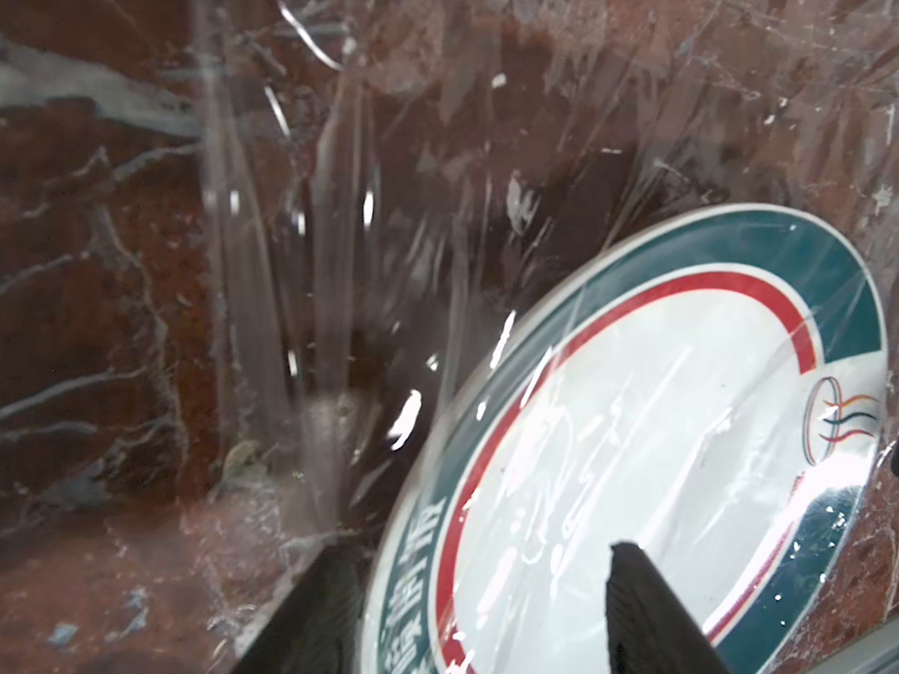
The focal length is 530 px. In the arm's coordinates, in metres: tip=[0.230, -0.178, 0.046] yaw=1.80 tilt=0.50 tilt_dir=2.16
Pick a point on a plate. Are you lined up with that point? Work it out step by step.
Plate: pixel (628, 417)
Spot straight below the gripper: (431, 491)
Offset right in the picture ≈ 0.060 m
Offset up in the picture ≈ -0.002 m
Picture right, in the arm's axes = (cos(yaw), sin(yaw)) = (cos(1.80), sin(1.80)) = (-0.227, 0.974)
Picture up, in the arm's axes = (-sin(yaw), cos(yaw)) = (-0.974, -0.227)
Move = offset right · picture right + offset up · picture up = 0.060 · (-0.227, 0.974) + (-0.002) · (-0.974, -0.227) = (-0.012, 0.059) m
Goal = tip + move = (0.230, -0.178) + (-0.012, 0.059) = (0.218, -0.119) m
Distance to move = √((-0.012)² + 0.059²) = 0.060 m
Lined up (within 0.02 m)? 0.060 ≥ 0.02, so no
